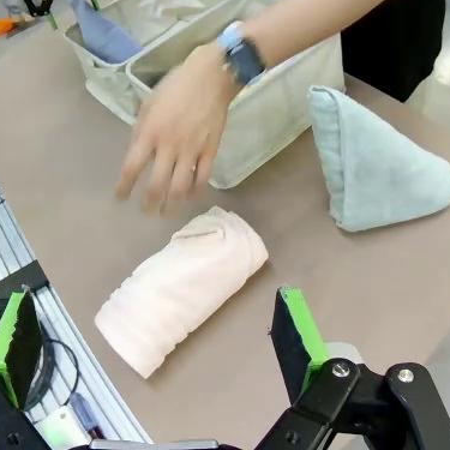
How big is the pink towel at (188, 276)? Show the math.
Actual span ≈ 21.5 cm
Edges: (114, 350), (245, 222)
Span in the image = √((245 - 114)² + (350 - 222)²) = 183 px
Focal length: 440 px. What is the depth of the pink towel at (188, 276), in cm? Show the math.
Distance = focal length · actual span / span in the image = 440 · 21.5 / 183 = 51.7 cm
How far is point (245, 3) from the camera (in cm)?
71.8
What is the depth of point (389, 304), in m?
0.453
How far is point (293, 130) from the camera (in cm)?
62.9
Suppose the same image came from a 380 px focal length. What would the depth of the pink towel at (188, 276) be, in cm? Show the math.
Distance = focal length · actual span / span in the image = 380 · 21.5 / 183 = 44.6 cm
